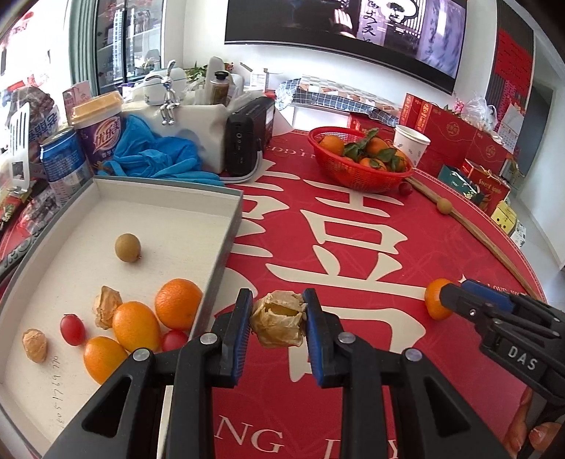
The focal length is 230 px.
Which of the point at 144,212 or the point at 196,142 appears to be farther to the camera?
the point at 196,142

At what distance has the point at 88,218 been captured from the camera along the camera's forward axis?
201 mm

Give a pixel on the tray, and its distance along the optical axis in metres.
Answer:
[223,253], 0.167 metres

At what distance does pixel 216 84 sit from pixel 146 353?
0.266 metres

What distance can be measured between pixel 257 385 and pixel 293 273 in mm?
100

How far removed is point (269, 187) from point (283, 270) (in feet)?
0.430

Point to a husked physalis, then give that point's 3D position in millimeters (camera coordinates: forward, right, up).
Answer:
(278,323), at (93, -2, -41)

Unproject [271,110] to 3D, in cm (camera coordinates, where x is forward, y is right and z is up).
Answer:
(33.3, -1.7, 19.5)

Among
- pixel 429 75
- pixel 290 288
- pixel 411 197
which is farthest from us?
pixel 429 75

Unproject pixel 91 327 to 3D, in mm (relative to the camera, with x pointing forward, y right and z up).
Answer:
(119, -153, -77)

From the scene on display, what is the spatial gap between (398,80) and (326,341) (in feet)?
6.552

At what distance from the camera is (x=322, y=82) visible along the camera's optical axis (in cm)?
140.3

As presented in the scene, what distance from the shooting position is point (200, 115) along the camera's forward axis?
235 mm

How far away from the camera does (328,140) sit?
0.949 ft

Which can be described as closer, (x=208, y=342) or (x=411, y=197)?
(x=208, y=342)

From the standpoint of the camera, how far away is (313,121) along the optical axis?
1.497m

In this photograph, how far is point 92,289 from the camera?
0.144 metres

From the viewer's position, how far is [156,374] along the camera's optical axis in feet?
0.190

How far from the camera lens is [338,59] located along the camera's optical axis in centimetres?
134.9
